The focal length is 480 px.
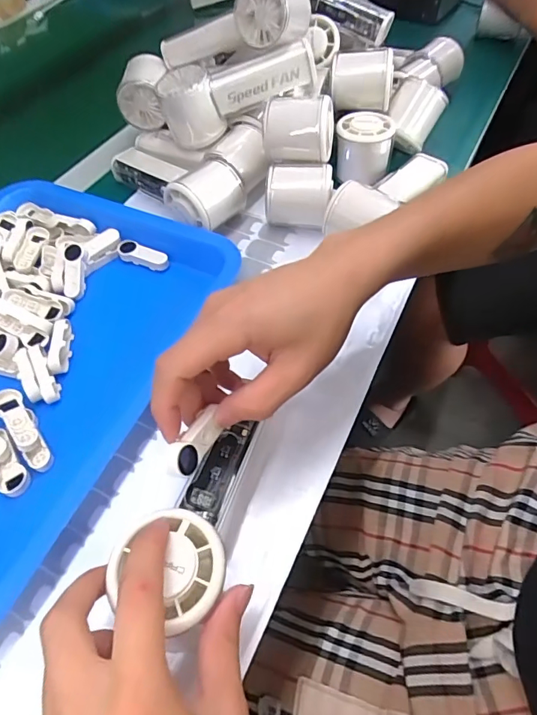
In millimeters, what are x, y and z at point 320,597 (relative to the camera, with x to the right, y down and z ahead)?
(51, 240, 497)

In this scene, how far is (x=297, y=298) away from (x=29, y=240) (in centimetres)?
30.4

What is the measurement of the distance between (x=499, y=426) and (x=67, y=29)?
127.8 cm

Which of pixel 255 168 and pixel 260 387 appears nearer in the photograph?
pixel 260 387

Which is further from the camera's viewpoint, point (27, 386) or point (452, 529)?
point (452, 529)

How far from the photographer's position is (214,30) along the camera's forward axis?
17.22 inches

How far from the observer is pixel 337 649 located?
44.4 cm

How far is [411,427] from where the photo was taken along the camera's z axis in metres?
1.154

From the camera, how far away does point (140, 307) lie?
16.22 inches

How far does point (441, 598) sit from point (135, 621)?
1.017ft

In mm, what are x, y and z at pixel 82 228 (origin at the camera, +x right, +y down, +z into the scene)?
(-175, -122, 435)

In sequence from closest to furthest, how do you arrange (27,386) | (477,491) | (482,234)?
(482,234) → (27,386) → (477,491)

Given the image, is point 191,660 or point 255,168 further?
point 255,168

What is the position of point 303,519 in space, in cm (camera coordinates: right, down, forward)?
(2.2, 10.3, 31.4)

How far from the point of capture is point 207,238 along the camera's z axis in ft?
1.329

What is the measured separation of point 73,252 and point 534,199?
35.9 cm

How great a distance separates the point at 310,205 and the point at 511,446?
30.8 cm

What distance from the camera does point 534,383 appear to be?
3.943 feet

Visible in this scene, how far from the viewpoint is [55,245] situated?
43.7 centimetres

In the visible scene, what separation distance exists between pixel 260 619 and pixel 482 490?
0.906 feet

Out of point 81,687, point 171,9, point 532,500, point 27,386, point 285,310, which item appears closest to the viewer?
point 81,687

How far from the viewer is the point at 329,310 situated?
0.255 m

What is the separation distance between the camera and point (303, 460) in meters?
0.336
